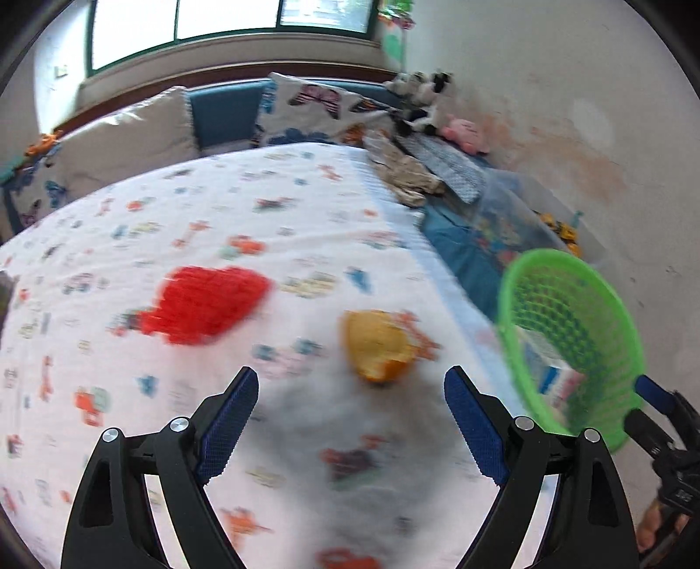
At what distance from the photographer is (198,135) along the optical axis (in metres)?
0.818

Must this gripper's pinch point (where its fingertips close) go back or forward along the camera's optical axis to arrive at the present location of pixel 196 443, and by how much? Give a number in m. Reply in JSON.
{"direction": "back", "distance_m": 0.067}

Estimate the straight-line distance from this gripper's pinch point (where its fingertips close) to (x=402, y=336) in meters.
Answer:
0.072

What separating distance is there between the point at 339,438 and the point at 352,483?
33mm

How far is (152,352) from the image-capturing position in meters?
0.170

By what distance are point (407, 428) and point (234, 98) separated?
1.191 m

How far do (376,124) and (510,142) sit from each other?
57.0 centimetres

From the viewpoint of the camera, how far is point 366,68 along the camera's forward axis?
111.3cm

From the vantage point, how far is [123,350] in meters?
0.164

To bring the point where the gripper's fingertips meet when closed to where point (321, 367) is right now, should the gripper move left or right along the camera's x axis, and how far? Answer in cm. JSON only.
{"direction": "left", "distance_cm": 2.0}

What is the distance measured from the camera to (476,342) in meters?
0.223

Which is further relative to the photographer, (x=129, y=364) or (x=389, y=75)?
(x=389, y=75)

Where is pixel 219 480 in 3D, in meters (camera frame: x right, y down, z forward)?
(-0.083, 0.116, 0.128)

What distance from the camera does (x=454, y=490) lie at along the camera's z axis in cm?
14.3

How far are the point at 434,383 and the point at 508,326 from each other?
0.298 ft

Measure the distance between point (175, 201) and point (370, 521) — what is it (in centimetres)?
40.0

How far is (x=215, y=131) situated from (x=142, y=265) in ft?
3.115

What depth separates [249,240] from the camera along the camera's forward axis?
0.261 m

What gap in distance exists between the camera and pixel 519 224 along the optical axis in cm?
63.4

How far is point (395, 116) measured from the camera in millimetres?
1010

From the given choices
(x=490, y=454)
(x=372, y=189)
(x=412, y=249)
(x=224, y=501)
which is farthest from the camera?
(x=372, y=189)

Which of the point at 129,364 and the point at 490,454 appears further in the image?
the point at 129,364

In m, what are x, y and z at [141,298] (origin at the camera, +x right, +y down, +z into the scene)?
(-0.193, 0.000, 0.197)

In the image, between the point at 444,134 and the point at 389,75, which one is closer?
the point at 444,134

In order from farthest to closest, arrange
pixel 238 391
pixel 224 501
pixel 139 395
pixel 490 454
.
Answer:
1. pixel 139 395
2. pixel 224 501
3. pixel 238 391
4. pixel 490 454

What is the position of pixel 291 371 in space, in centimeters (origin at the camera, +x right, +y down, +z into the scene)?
(-4.2, 5.3, 18.5)

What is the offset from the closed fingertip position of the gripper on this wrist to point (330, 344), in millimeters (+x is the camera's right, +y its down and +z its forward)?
(-14, 1, 73)
